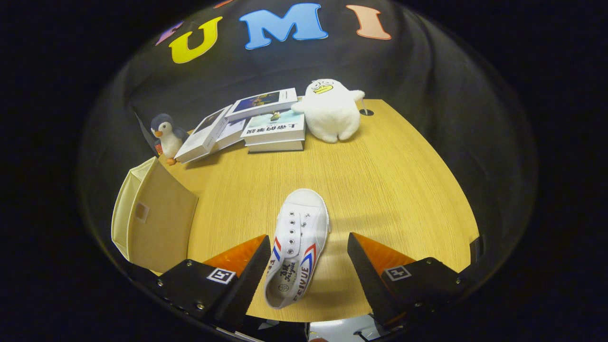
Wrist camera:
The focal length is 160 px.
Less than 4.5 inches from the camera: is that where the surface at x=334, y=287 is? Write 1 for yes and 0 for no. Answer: 0
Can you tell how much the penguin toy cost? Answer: I can't tell the penguin toy's price from this image.
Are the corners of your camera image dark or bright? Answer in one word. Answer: Dark
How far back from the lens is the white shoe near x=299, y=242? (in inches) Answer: 8.2
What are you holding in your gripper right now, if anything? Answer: I'm not holding anything; my gripper fingers are open.
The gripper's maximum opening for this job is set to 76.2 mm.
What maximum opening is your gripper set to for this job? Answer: 76.2 mm
